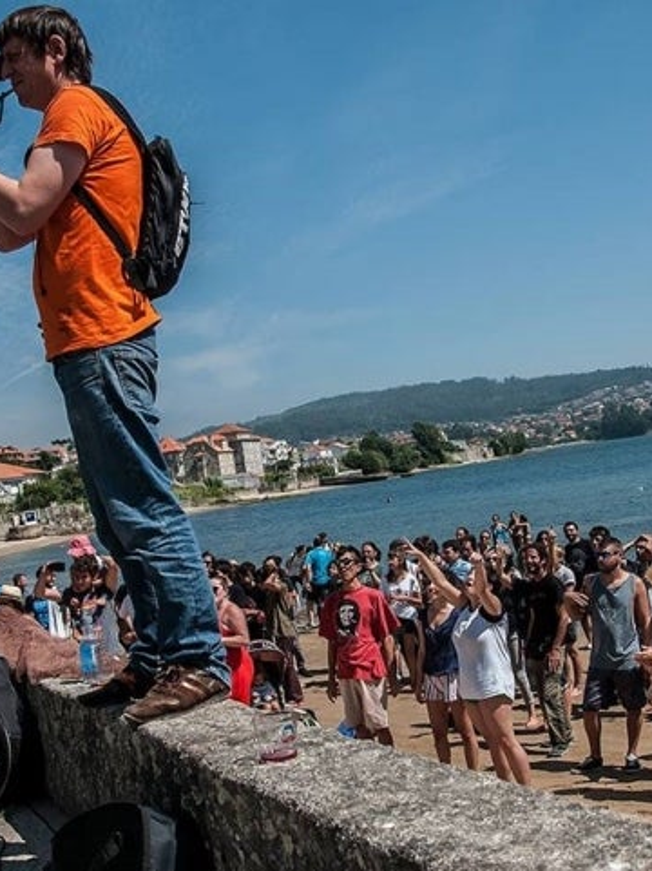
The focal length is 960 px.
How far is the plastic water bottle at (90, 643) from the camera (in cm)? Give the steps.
Edges: (87, 616), (90, 678)
Actual span ≈ 24.0 cm
Span in the image = √((90 − 87)² + (678 − 616)²) = 62 px
Distance from the camera = focal length × actual span / span in the image = 960 × 24.0 / 62 = 371.6 cm
